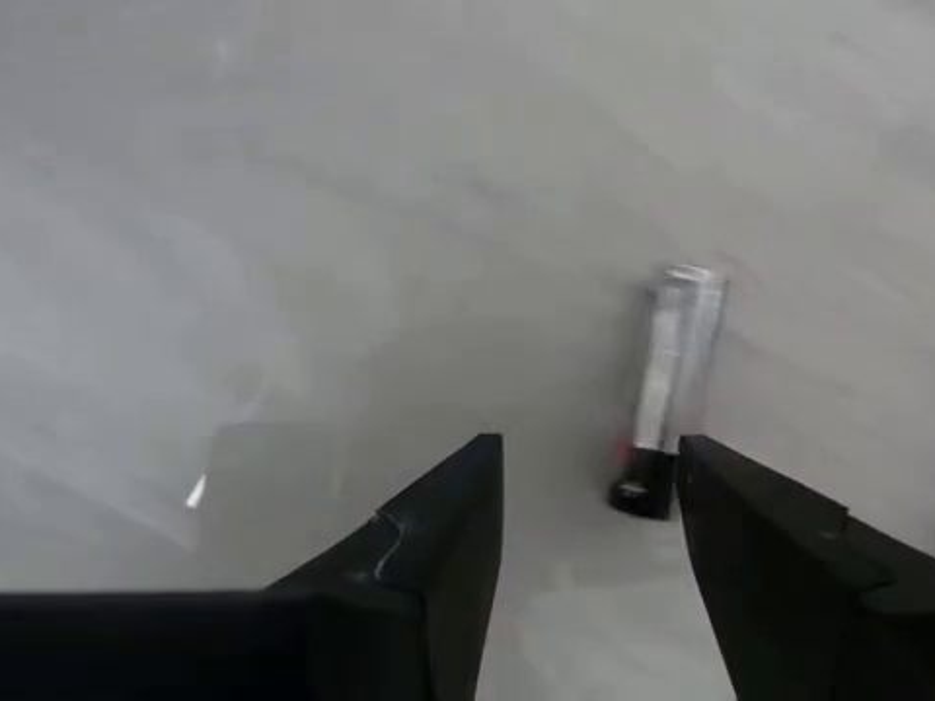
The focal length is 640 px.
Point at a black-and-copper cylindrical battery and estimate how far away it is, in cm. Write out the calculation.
Position in the image: (690, 289)
Edge pixels: (644, 517), (696, 267)
Span in the image = √((696 - 644)² + (517 - 267)²) = 255 px
True span ≈ 5.5 cm
Distance = focal length × true span / span in the image = 640 × 5.5 / 255 = 13.8 cm
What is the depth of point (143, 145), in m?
0.128
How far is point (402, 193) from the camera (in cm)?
13.4
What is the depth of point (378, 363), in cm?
13.1
